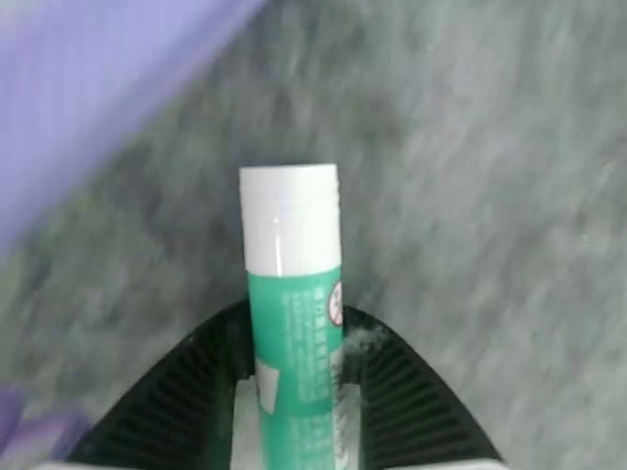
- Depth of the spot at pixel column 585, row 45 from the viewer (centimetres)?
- It's about 11.0 cm away.
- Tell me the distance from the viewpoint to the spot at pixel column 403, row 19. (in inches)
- I'd say 4.2 in.
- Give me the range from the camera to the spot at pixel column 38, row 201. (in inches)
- The camera is 4.5 in from the spot at pixel column 38, row 201.
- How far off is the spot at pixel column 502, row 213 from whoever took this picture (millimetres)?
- It's about 120 mm away.
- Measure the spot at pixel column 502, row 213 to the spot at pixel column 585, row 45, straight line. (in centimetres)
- The distance is about 4.1 cm.
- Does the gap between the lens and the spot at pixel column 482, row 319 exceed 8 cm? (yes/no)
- Yes
